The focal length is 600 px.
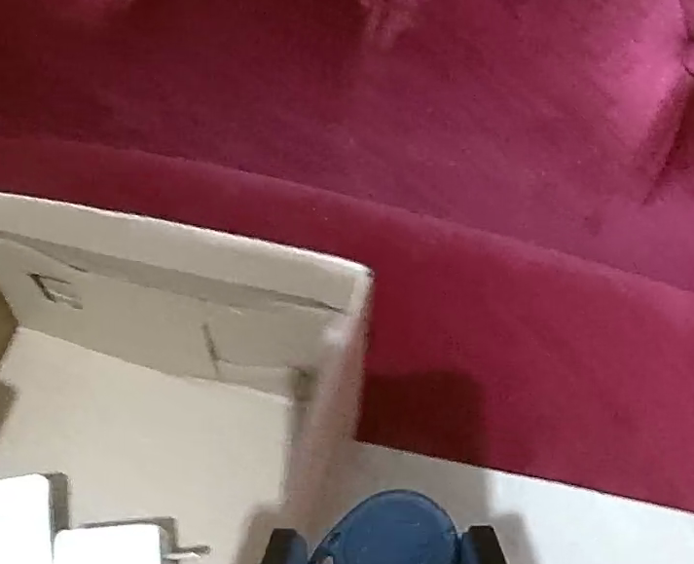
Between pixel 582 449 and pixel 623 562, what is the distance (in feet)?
0.209

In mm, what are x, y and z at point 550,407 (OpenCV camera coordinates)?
(108, 65, 301)

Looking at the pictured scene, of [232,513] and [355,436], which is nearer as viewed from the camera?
[232,513]

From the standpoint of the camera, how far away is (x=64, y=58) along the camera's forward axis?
1.304ft

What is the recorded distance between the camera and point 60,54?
395 mm

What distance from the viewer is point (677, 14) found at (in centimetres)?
27.1

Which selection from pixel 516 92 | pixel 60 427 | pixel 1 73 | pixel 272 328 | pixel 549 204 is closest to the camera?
pixel 272 328

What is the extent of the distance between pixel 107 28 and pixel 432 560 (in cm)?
40.2

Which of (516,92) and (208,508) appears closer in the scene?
(208,508)

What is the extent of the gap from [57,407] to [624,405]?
31.1 cm

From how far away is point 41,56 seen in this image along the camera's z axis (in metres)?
0.401

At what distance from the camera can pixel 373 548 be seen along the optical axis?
11.5cm

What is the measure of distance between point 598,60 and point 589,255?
0.135 meters

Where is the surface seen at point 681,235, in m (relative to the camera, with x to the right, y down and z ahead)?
(0.212, -0.038, 0.342)

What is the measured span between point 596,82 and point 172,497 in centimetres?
31.2

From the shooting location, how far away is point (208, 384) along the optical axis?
0.993 feet

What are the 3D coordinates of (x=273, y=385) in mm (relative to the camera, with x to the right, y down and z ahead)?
(-36, 50, 289)

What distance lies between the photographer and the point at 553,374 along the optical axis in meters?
0.314

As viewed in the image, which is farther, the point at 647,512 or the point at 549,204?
the point at 549,204

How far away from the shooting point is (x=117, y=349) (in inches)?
11.96

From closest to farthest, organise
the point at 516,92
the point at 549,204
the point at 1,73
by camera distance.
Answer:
the point at 516,92
the point at 549,204
the point at 1,73

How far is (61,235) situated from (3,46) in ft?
0.954

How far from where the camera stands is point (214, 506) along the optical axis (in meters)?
0.264
